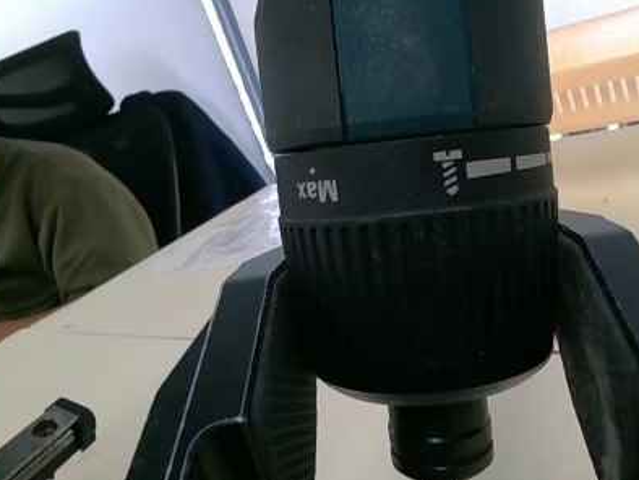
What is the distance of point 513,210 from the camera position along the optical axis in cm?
7.5

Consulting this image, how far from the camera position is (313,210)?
3.13 inches

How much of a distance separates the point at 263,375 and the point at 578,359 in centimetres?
4.1

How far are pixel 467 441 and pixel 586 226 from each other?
0.111 ft

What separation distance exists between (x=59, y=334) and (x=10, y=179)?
606mm

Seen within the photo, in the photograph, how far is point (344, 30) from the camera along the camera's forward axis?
0.236 feet

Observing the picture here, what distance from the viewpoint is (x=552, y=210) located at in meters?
0.08

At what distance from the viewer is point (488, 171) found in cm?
7.3

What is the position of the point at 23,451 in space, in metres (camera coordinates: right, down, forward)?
(-0.077, 0.055, 0.173)

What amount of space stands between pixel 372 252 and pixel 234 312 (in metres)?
0.02

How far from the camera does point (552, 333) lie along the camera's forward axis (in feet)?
0.28

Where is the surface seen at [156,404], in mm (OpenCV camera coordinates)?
(-17, 17, 68)

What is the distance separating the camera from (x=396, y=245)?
74 mm

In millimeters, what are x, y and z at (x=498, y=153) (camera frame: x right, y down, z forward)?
(21, -10, 73)

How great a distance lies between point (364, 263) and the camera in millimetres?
76

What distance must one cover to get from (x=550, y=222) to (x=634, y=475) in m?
0.03

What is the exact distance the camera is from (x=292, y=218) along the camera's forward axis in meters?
0.08

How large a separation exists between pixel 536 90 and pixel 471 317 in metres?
0.03
